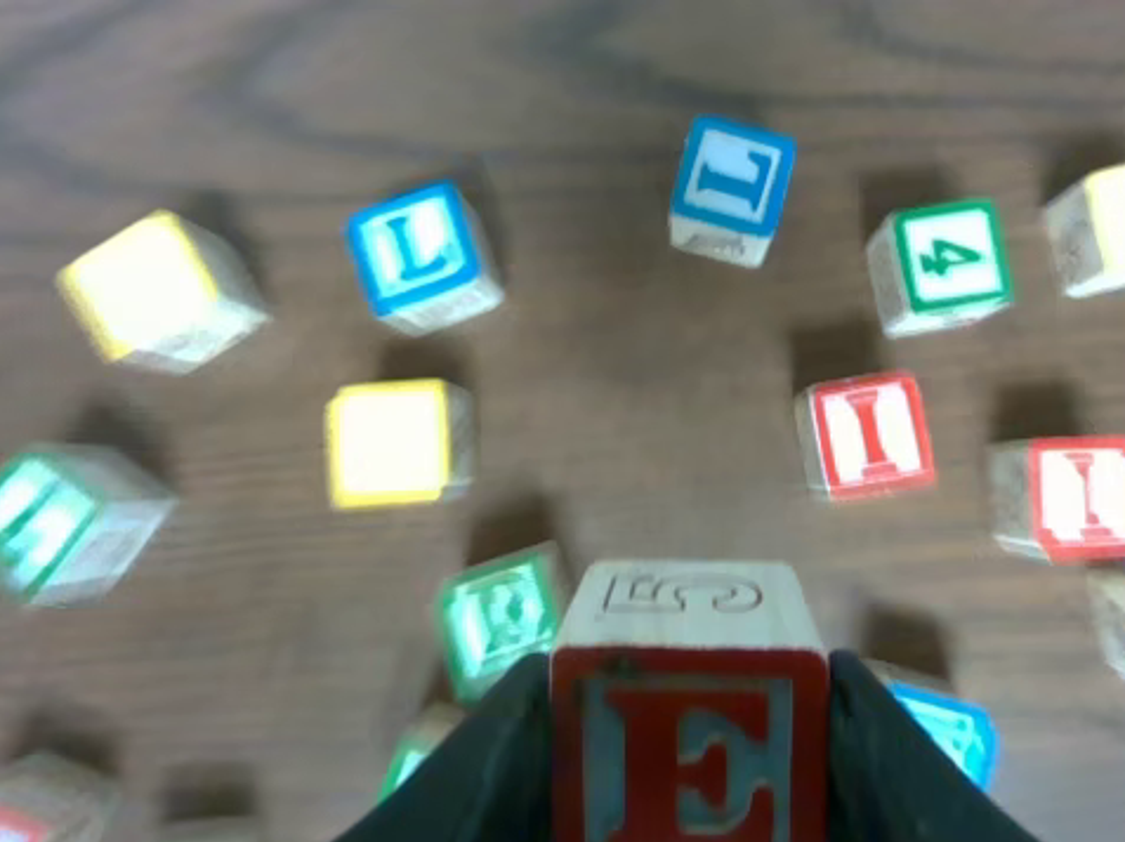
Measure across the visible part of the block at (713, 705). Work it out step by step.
Actual size ≈ 2.9 cm
Edge pixels: (553, 705), (826, 705)
Size in the image = 826 - 553 = 273 px
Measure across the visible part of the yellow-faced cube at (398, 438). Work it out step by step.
Actual size ≈ 3.3 cm
Edge pixels: (395, 384), (403, 504)
Size in the image = √((403 - 395)² + (504 - 384)²) = 120 px
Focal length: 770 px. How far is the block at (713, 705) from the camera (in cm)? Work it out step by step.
Depth = focal length · actual size / size in the image = 770 · 2.9 / 273 = 8.2 cm
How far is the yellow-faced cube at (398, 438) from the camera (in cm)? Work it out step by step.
Depth = focal length · actual size / size in the image = 770 · 3.3 / 120 = 21.2 cm
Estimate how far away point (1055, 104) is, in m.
0.247
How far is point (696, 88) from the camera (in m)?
0.247
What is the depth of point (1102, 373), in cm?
24.1
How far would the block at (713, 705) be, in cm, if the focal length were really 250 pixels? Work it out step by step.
Depth = focal length · actual size / size in the image = 250 · 2.9 / 273 = 2.7 cm
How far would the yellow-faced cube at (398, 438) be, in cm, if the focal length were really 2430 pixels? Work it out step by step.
Depth = focal length · actual size / size in the image = 2430 · 3.3 / 120 = 66.8 cm
